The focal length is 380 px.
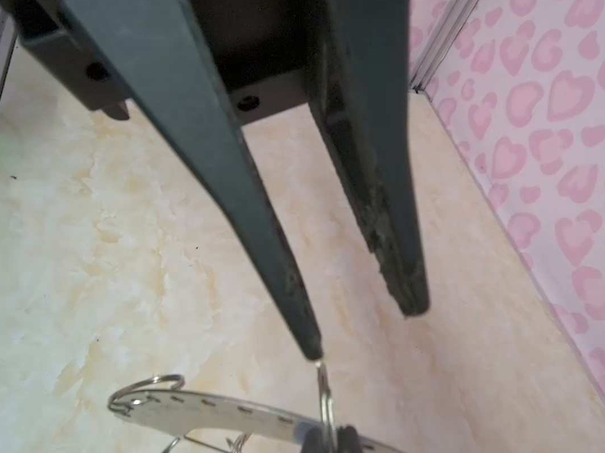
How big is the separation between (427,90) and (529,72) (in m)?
0.251

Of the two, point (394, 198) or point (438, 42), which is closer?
point (394, 198)

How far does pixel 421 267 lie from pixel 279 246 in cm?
2.9

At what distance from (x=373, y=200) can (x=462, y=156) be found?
0.737 metres

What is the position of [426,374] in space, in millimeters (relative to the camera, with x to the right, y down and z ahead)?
(144, 161, 426)

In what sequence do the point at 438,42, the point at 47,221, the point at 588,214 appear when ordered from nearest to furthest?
the point at 47,221, the point at 588,214, the point at 438,42

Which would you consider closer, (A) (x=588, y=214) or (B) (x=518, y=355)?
(B) (x=518, y=355)

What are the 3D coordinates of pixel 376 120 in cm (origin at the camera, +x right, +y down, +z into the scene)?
(1.5, -1.9, 7.4)

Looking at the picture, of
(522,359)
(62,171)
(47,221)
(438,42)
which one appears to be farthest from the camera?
(438,42)

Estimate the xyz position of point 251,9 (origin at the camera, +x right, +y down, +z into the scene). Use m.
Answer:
(-0.012, -0.049, 0.093)

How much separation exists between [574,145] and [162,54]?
0.658 m

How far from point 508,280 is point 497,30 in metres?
0.436

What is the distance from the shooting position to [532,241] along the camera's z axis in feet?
2.007

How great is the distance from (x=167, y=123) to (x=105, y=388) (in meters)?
0.330

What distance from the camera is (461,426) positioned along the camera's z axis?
1.319 ft

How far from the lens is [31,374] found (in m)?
0.323

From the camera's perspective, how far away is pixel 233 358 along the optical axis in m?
0.375

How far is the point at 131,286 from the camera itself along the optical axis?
1.269ft

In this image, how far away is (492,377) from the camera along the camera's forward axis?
452mm

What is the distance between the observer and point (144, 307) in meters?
0.379

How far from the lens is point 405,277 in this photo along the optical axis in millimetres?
77

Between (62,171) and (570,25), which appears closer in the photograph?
(62,171)

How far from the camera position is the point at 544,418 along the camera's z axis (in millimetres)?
440
